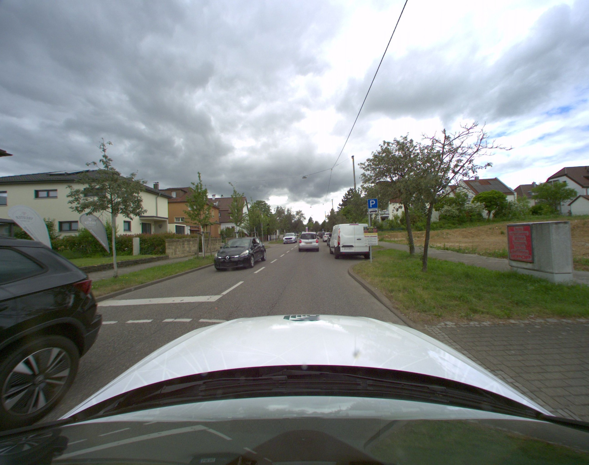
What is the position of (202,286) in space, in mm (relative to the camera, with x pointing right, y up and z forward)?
(-2897, -1653, 6635)

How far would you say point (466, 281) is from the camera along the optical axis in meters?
5.44

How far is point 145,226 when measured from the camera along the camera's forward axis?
2387cm

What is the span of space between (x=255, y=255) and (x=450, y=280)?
7949mm

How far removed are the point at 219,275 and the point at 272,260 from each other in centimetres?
411

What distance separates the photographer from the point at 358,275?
7150 mm

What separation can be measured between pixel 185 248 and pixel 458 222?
4671 cm

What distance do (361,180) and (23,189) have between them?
2882 centimetres

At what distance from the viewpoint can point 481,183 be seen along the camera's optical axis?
5506 centimetres

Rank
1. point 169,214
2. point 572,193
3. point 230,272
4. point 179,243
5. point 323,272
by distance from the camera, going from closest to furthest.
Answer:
1. point 323,272
2. point 230,272
3. point 179,243
4. point 169,214
5. point 572,193

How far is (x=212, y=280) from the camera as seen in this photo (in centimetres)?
748

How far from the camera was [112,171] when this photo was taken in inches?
293

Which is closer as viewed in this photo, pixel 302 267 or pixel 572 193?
pixel 302 267

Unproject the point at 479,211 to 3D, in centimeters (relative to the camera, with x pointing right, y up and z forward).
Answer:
(3529, 371, 4297)

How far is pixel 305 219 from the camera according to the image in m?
73.9

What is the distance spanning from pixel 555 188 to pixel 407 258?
61624 mm

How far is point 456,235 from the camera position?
26877mm

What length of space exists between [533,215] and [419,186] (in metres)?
52.7

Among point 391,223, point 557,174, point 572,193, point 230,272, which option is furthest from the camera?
point 557,174

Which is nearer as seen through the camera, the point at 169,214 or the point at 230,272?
the point at 230,272

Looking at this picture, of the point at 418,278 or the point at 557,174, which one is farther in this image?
the point at 557,174

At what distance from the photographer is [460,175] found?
615 centimetres

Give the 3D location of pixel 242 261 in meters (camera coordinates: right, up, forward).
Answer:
(-2.46, -1.32, 9.73)
